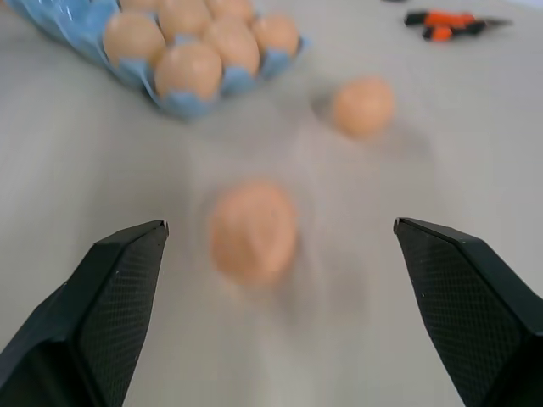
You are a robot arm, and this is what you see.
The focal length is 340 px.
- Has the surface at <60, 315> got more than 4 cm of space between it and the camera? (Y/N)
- Y
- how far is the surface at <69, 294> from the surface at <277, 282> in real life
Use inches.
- 4.2 in
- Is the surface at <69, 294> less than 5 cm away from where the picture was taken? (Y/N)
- N
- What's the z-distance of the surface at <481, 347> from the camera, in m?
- 0.064 m
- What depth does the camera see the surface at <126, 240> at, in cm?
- 7.7 cm
